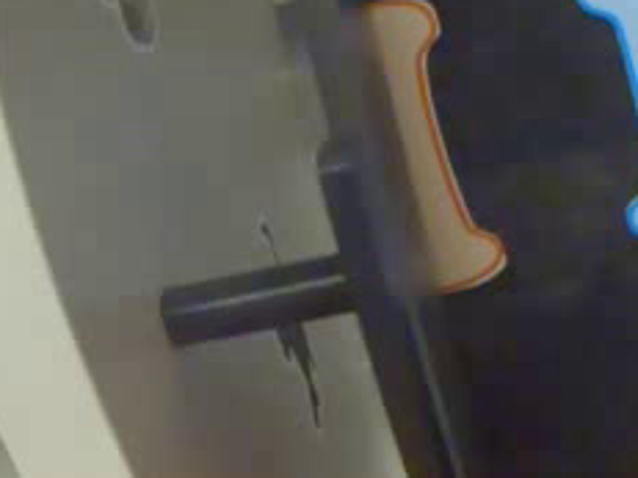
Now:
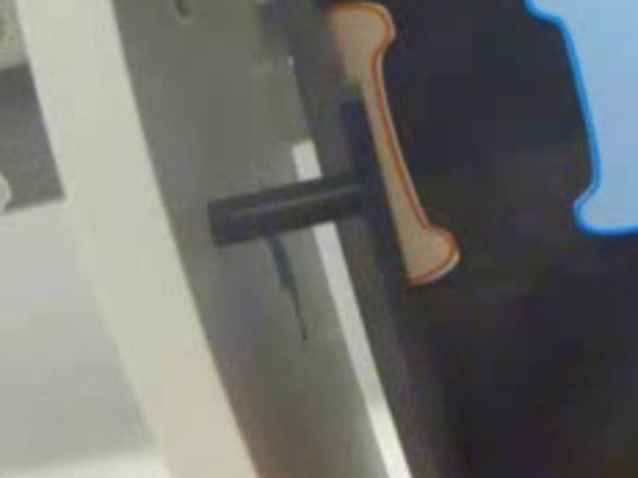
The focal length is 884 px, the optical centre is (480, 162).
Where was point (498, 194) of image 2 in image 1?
[548, 197]
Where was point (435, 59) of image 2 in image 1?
[481, 56]
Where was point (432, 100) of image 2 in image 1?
[478, 99]
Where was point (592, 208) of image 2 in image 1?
out of view
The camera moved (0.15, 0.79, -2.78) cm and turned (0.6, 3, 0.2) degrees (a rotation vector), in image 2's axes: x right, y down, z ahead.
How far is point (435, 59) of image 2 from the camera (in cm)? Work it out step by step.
In image 1: (481, 56)
Lens distortion: too large to triangulate
Estimated depth ≈ 60.8 cm
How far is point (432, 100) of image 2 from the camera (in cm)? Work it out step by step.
In image 1: (478, 99)
Lens distortion: too large to triangulate
Estimated depth ≈ 61.3 cm
